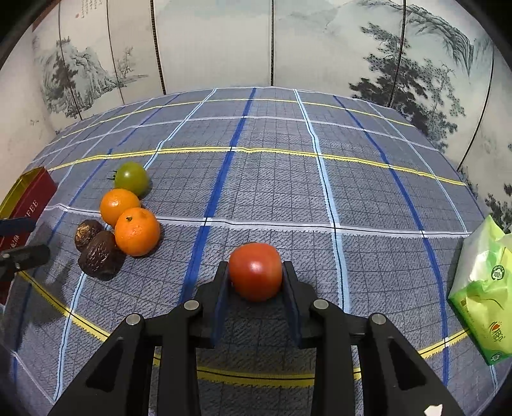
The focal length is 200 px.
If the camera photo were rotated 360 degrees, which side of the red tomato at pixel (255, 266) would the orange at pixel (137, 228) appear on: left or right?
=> left
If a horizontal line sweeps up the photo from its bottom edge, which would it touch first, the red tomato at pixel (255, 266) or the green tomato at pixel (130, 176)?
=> the red tomato
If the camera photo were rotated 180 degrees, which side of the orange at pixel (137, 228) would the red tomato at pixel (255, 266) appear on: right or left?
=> left
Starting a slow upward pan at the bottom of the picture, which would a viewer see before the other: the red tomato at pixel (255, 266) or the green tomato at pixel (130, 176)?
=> the red tomato
